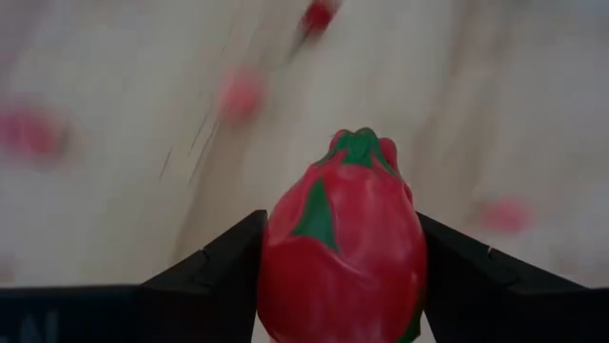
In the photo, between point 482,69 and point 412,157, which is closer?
point 412,157

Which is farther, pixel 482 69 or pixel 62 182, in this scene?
pixel 482 69

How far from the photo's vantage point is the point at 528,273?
0.206ft

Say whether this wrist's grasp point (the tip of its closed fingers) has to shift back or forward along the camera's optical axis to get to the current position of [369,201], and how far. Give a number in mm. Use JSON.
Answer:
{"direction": "back", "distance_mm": 34}

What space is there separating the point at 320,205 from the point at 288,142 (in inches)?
5.04

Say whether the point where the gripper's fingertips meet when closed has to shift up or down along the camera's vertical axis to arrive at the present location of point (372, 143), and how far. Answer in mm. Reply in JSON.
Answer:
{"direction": "up", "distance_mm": 28}

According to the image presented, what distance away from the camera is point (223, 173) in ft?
0.62

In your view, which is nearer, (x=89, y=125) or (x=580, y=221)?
(x=89, y=125)

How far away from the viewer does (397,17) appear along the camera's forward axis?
0.23m

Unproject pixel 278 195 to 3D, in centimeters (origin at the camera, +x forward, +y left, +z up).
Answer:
(19.4, 1.8, -1.3)

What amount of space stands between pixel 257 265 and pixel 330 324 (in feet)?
0.09

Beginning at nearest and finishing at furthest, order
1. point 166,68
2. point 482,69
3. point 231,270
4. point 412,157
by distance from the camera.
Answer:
point 231,270 → point 166,68 → point 412,157 → point 482,69

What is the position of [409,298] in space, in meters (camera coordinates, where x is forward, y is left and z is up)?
(0.075, -0.025, -0.030)

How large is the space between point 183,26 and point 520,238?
0.28 meters

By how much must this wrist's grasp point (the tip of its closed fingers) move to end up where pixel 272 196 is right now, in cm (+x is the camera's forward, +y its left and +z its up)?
(8.3, 3.1, 0.5)

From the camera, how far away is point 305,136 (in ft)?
0.67

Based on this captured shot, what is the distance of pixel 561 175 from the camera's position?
0.812 feet

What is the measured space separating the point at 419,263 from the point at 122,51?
0.654ft

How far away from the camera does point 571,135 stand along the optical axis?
0.26 metres

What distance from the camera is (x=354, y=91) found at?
0.21m

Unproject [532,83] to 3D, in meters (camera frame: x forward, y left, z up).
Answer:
(0.254, -0.188, 0.076)

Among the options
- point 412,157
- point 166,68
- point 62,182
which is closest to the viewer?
point 62,182

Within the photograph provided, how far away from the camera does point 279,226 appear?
8.2cm

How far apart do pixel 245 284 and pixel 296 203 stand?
25mm

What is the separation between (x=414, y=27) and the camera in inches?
9.21

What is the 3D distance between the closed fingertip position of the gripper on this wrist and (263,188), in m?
0.09
